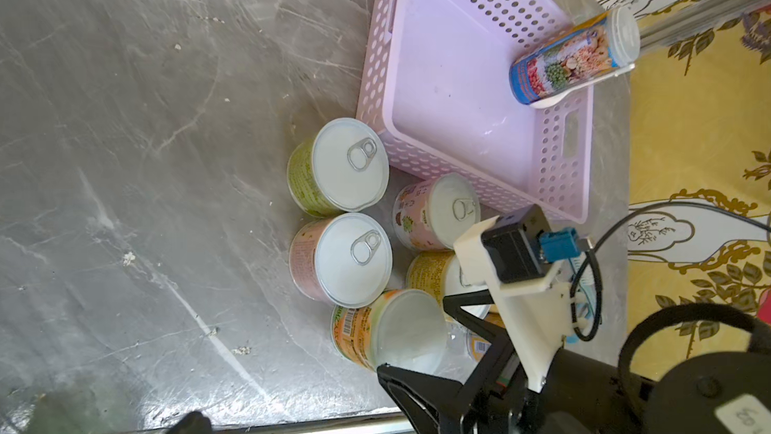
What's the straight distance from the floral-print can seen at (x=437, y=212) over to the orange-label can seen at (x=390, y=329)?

Around 12.5 cm.

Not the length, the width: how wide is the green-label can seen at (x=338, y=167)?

Somewhere near 9.1 cm.

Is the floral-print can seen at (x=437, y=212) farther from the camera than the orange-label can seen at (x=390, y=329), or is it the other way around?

I'd go with the floral-print can.

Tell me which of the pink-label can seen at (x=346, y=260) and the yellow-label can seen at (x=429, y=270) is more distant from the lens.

Farther: the yellow-label can

